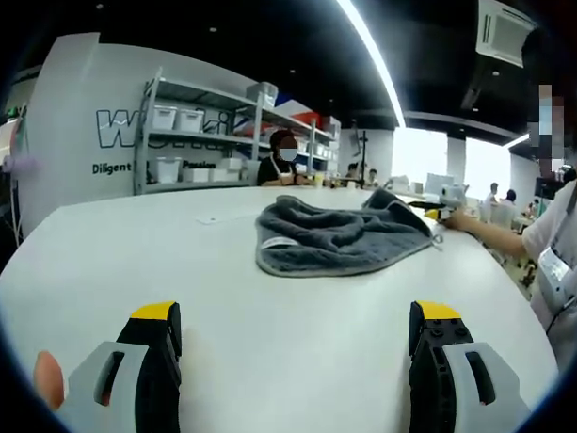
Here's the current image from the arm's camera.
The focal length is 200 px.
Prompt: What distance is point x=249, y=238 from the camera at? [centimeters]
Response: 32.7 cm

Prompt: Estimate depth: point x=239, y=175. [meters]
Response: 2.570 m

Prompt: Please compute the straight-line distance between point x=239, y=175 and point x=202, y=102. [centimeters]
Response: 120.8 cm

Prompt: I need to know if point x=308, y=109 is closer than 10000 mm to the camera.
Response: yes

